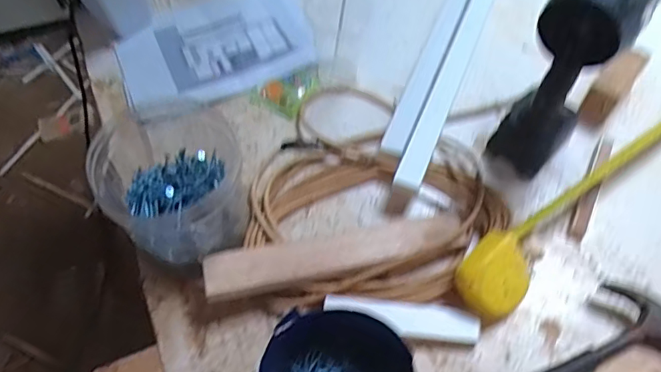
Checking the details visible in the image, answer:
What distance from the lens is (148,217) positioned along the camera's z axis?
55.6cm

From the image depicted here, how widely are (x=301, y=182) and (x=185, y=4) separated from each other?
1.300 feet

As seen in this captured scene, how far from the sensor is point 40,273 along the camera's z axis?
145.6 cm

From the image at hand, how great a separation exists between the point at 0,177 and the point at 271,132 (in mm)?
1337

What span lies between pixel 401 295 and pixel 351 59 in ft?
1.121

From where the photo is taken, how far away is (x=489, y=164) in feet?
2.152

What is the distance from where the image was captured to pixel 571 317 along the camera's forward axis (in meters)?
0.557

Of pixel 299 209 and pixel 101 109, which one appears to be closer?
pixel 299 209

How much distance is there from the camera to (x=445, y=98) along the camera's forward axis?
0.676 m

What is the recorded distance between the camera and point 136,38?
0.772 metres

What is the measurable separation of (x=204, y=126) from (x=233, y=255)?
0.213 m

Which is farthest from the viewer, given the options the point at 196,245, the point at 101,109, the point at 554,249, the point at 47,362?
the point at 47,362

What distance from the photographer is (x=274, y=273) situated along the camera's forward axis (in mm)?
535

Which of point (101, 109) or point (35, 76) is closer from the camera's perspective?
point (101, 109)

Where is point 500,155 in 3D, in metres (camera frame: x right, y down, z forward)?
(0.218, -0.039, 0.651)

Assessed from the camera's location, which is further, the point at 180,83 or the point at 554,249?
the point at 180,83

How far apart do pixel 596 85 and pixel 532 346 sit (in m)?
0.356

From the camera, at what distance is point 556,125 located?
2.012ft

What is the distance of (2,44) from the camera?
1.891 meters

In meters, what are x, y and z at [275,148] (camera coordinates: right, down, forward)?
(-0.074, -0.051, 0.676)

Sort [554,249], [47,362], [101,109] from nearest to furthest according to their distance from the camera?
[554,249], [101,109], [47,362]

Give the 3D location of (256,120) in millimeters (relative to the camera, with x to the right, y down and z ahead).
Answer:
(-101, -90, 697)

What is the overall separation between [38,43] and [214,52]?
1.495 meters
